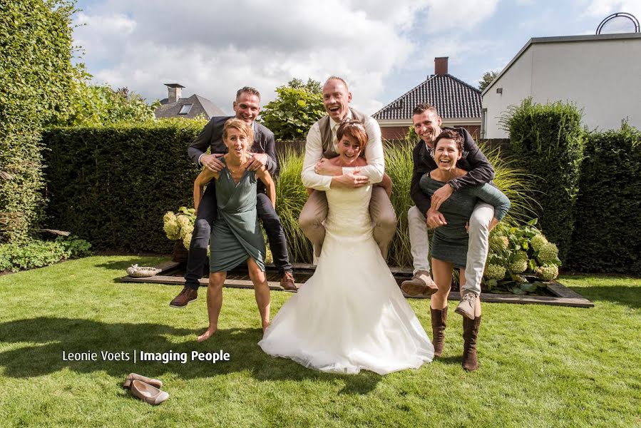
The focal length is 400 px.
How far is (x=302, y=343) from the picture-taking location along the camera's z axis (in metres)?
3.32

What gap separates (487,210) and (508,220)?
3.61m

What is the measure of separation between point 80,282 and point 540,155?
737 centimetres

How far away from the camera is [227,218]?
3.61 m

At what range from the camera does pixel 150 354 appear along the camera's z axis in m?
3.36

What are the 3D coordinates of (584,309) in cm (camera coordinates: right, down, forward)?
(314, 113, 471)

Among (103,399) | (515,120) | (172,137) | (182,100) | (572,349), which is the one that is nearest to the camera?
(103,399)

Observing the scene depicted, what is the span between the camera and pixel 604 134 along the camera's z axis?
6.56 metres

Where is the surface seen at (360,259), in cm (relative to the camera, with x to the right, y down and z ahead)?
(33, 38, 331)

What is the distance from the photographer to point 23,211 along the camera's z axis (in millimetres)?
7590

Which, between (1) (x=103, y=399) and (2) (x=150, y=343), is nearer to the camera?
(1) (x=103, y=399)

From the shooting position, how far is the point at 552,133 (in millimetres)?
6340

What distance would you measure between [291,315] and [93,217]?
257 inches

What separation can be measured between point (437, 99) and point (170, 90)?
2837cm

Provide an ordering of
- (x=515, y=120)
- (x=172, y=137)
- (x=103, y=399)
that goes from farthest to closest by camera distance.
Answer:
(x=172, y=137)
(x=515, y=120)
(x=103, y=399)

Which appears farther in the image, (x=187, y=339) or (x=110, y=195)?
(x=110, y=195)

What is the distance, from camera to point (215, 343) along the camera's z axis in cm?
361

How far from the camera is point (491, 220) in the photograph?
310 cm

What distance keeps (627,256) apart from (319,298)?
6157mm

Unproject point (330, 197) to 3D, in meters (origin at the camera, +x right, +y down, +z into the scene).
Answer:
(0.08, -0.14, 3.34)

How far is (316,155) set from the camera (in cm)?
350

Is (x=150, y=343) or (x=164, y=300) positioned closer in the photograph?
(x=150, y=343)

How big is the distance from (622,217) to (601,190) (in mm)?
603
